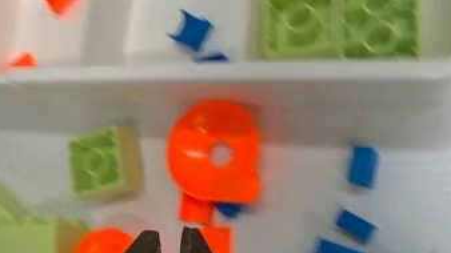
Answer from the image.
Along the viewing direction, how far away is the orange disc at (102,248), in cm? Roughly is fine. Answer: Its depth is about 13 cm.
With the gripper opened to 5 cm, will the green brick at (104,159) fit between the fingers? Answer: Yes.
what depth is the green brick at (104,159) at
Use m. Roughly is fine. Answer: Roughly 0.27 m.
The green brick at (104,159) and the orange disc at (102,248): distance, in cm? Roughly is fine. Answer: Somewhere around 15 cm.
